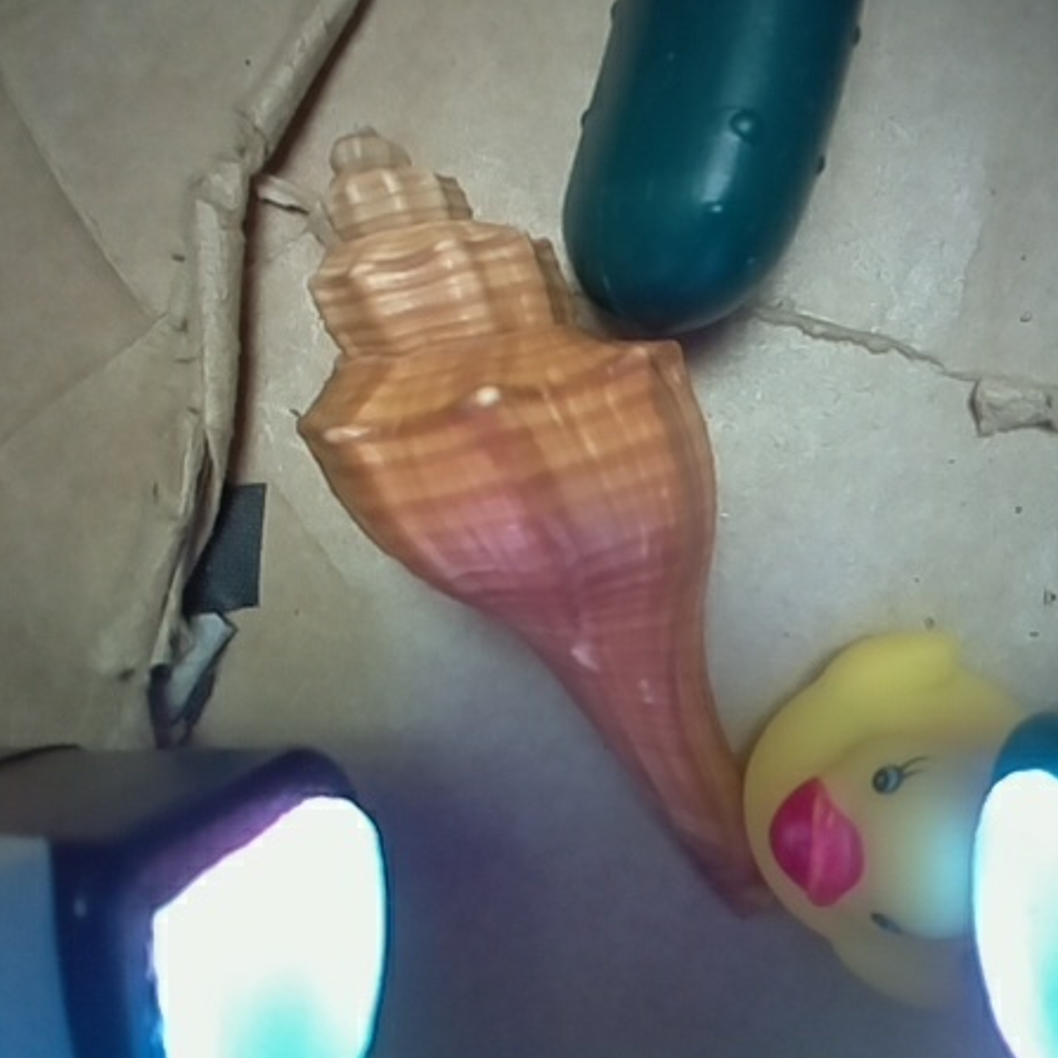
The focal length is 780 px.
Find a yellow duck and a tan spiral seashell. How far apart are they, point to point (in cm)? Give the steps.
Yellow duck: at (865, 784), depth ~ 7.2 cm
Tan spiral seashell: at (524, 457), depth ~ 6.1 cm
Difference across the image ~ 4.2 cm
Depth difference = 7.2 - 6.1 = 1.1 cm
Total distance = sqrt(difference across the image**2 + depth difference**2) = sqrt(4.2**2 + 1.1**2) = 4.3 cm
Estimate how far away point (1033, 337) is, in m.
0.085
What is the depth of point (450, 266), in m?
0.064
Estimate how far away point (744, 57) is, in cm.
6.8
